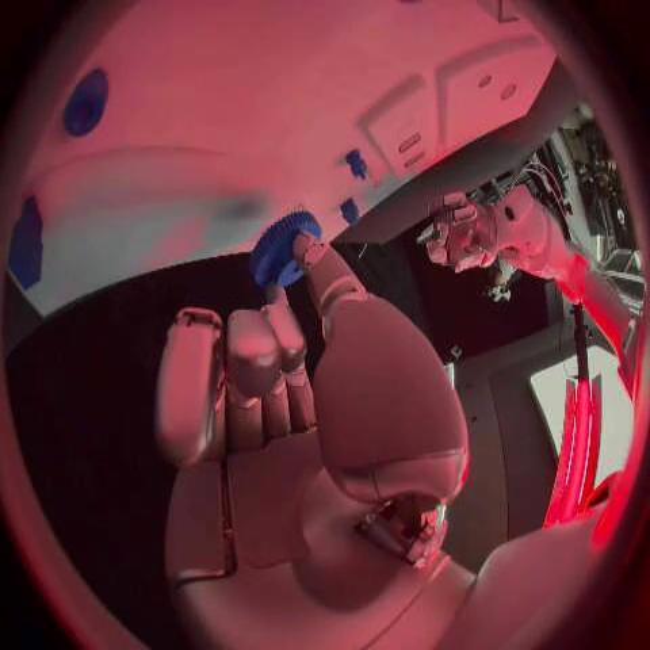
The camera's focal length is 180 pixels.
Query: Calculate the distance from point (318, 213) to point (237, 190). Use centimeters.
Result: 12.3 cm
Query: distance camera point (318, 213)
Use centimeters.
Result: 21.1 cm
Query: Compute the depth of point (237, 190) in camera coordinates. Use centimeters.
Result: 10.8 cm
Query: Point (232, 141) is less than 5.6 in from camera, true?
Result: yep
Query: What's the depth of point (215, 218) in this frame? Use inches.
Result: 4.8 in
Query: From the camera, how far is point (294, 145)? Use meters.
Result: 0.096 m
